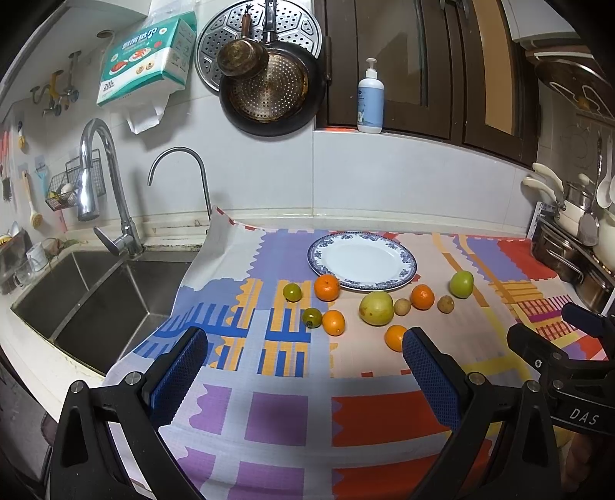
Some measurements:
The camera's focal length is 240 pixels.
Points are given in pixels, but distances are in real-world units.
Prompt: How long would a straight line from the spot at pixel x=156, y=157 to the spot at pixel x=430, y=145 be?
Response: 69.2 centimeters

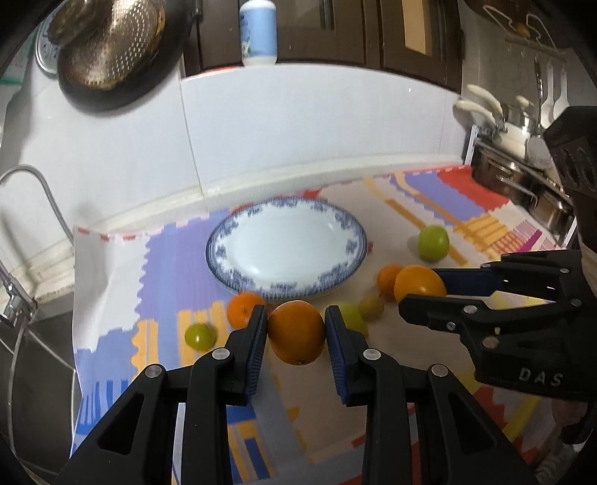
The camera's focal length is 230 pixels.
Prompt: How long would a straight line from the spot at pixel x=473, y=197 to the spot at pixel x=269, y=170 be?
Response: 48.7 centimeters

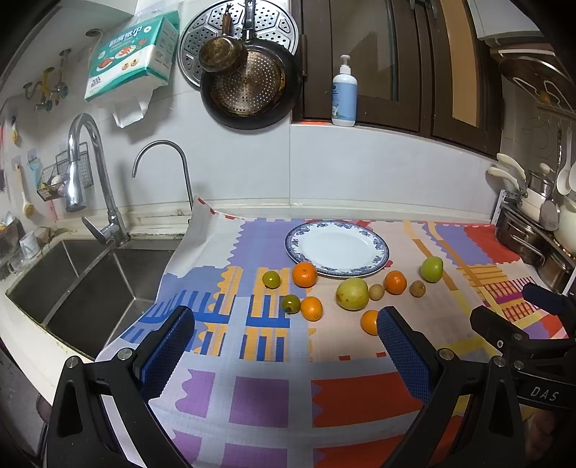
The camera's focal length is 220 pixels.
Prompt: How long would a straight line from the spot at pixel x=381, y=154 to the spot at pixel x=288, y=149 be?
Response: 23.1 centimeters

